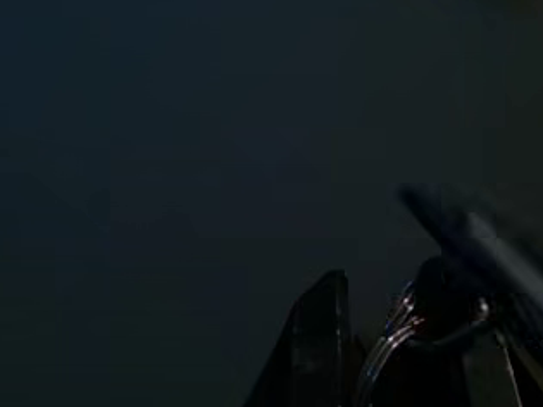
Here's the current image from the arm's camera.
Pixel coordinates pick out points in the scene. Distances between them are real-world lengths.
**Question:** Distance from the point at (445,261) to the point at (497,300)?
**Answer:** 1.2 centimeters

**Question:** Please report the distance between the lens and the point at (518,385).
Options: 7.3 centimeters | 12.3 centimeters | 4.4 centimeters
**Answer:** 7.3 centimeters

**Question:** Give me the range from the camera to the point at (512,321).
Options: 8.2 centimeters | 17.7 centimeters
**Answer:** 8.2 centimeters

